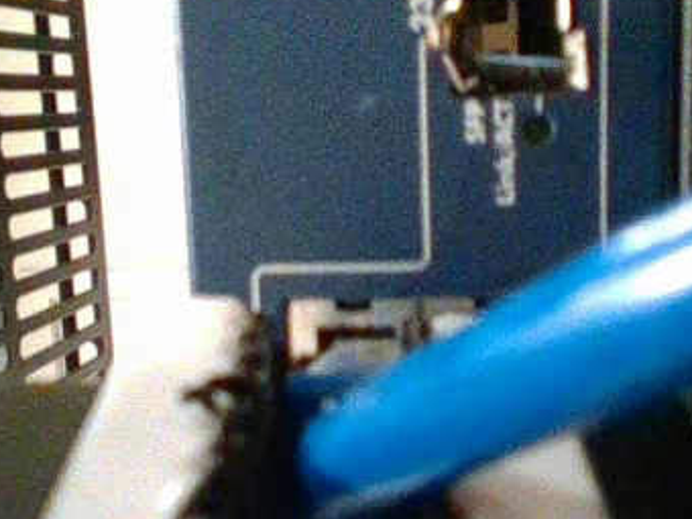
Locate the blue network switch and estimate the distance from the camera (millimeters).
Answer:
[318, 100], 112 millimeters

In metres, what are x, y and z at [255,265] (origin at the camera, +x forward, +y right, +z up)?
(0.115, -0.008, -0.001)

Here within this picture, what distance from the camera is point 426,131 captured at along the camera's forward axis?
11.2 centimetres

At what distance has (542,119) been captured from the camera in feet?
0.361

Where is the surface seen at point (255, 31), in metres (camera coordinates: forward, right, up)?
(0.112, -0.008, 0.020)

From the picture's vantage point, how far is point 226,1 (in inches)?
4.42

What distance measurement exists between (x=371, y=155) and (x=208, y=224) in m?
0.016

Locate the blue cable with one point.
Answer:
(684, 294)

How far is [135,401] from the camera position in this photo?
85 mm

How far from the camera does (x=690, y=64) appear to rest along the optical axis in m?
0.103

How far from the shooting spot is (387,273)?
0.114 meters

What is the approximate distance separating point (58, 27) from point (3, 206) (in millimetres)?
114

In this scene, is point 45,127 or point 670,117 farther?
point 45,127

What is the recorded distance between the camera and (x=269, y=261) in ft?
0.377

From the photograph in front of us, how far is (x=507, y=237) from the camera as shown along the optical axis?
0.112 m

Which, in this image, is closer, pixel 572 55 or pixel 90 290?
pixel 572 55
